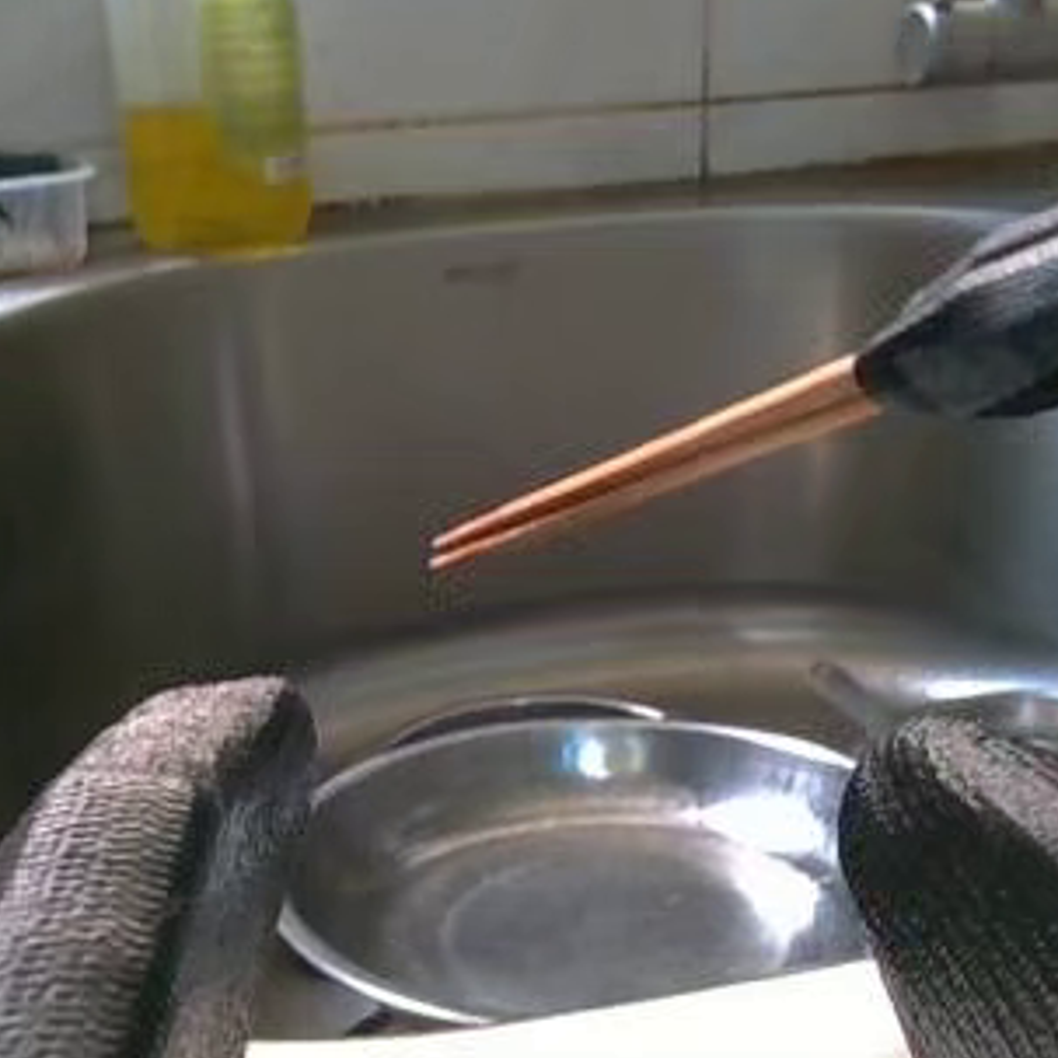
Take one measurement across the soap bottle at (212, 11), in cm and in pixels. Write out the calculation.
Actual size ≈ 6.6 cm
Edges: (111, 23), (291, 3)
Apparent size = √((291 - 111)² + (23 - 3)²) = 181 px
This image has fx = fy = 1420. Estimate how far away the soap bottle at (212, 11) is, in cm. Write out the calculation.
Distance from the camera = focal length · actual size / apparent size = 1420 · 6.6 / 181 = 51.8 cm
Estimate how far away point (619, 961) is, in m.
0.394
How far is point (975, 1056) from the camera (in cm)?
8.4
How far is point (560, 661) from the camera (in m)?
0.579
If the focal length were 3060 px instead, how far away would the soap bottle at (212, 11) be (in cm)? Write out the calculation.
Distance from the camera = focal length · actual size / apparent size = 3060 · 6.6 / 181 = 111.6 cm
